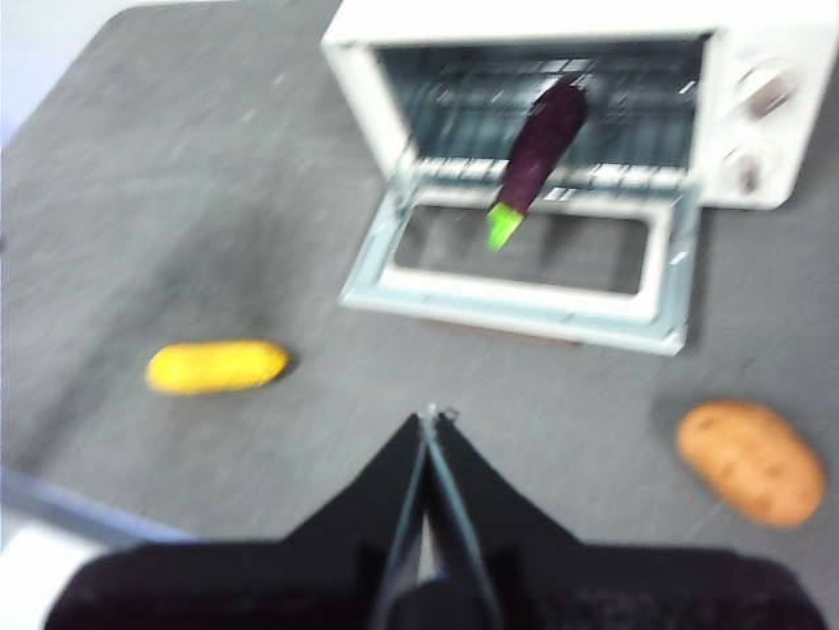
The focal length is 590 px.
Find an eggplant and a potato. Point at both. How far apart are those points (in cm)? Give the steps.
Eggplant: at (555, 121), depth ≈ 48.9 cm
Potato: at (741, 446), depth ≈ 38.6 cm
Gap in the image plane ≈ 26.4 cm
Depth gap = 48.9 - 38.6 = 10.3 cm
Distance = √(gap in the image plane² + depth gap²) = √(26.4² + 10.3²) = 28.3 cm
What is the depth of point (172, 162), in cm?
76.2
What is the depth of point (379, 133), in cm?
55.8
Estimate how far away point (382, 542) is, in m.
0.078
